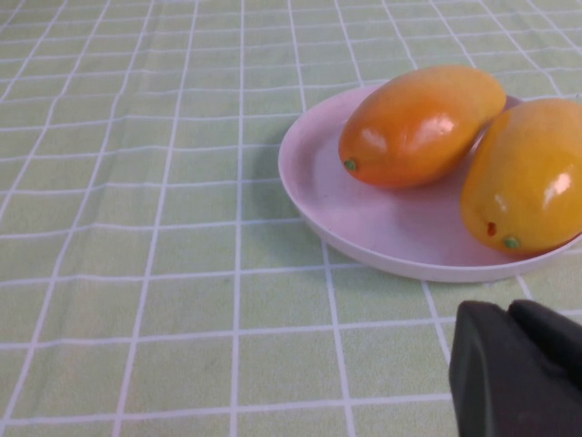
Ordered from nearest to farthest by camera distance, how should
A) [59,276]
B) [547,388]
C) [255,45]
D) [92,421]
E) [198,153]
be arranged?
[547,388], [92,421], [59,276], [198,153], [255,45]

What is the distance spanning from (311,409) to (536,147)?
0.522ft

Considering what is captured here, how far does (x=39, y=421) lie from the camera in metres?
0.234

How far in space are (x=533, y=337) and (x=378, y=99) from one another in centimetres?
23.4

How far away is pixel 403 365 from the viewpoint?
24.5 cm

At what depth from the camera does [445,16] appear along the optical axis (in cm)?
52.8

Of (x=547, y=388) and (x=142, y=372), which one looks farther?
(x=142, y=372)

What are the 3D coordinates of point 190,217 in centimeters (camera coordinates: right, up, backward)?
(-5.8, 0.5, -32.6)

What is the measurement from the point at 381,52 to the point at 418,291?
0.896ft

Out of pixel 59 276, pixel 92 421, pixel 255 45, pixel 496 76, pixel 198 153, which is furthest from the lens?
pixel 255 45

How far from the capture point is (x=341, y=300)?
10.79 inches

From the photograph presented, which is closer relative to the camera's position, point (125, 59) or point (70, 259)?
point (70, 259)

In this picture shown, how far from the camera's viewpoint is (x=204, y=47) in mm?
494

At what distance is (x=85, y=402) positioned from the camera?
23.9 cm

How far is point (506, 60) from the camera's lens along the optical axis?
1.500ft

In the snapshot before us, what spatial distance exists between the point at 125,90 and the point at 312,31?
0.184 m

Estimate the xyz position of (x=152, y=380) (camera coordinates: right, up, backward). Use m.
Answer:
(-0.060, -0.069, -0.246)

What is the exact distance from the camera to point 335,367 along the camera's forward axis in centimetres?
24.6

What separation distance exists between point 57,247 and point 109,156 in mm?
87

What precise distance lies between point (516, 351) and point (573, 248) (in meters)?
0.236

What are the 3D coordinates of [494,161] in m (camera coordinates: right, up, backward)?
(0.100, 0.031, -0.268)

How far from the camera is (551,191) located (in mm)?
251

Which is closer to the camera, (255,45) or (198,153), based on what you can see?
(198,153)
